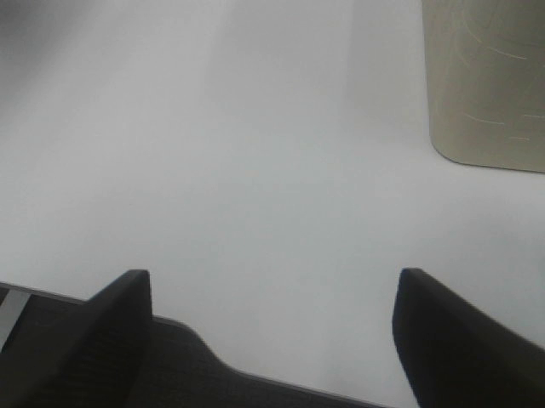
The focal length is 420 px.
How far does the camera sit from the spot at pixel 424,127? Measured from the camera, the spot at pixel 424,127 is 428 mm away.
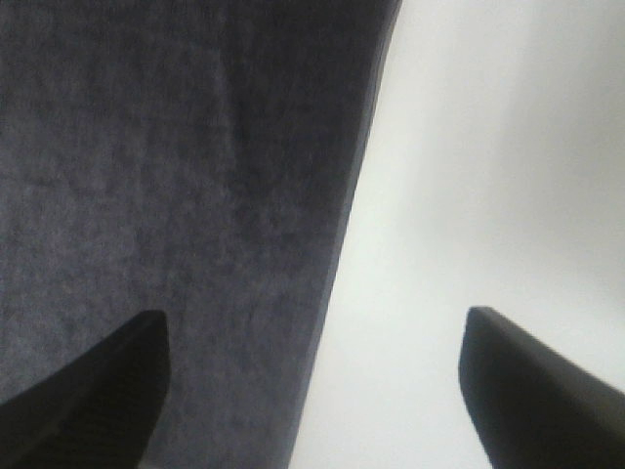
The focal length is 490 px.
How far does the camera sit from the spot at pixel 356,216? Measured from the camera, the spot at pixel 356,216 is 307 mm away.
